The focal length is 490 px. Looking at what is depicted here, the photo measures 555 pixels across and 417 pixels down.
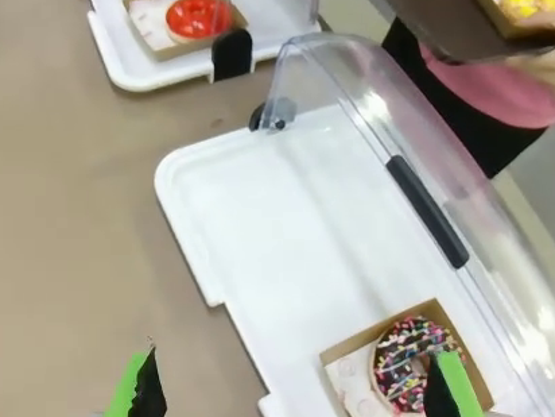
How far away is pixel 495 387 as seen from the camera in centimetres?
46.0

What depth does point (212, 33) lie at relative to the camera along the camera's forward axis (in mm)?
632

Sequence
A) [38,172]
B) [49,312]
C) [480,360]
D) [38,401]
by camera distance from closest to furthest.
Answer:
[38,401] → [49,312] → [480,360] → [38,172]

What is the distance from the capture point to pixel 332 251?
1.702 ft

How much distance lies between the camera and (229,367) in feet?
1.466

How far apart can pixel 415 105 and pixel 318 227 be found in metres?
0.179

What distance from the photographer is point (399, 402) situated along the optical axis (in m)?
0.420

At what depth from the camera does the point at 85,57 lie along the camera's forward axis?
619mm

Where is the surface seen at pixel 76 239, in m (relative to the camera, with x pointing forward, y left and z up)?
(0.487, 0.214, -0.032)

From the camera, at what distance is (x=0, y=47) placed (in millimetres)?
610

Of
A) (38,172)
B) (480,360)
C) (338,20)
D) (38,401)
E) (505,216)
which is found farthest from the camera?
(338,20)

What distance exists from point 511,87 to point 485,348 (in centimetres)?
41.2

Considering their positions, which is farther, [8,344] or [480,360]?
[480,360]

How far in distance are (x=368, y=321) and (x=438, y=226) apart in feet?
0.639

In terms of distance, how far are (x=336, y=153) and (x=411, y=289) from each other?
0.617ft

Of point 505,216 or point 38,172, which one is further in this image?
point 38,172

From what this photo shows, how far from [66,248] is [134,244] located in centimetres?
7.4

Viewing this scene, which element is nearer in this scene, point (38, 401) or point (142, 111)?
point (38, 401)

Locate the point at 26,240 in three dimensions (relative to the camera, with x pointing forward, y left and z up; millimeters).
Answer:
(476, 271, -33)

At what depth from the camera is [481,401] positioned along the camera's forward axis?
433 millimetres

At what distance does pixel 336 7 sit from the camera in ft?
7.231

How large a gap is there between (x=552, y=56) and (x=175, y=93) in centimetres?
44.3

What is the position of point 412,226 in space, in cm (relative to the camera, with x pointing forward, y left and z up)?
(55.1, -15.8, -2.0)
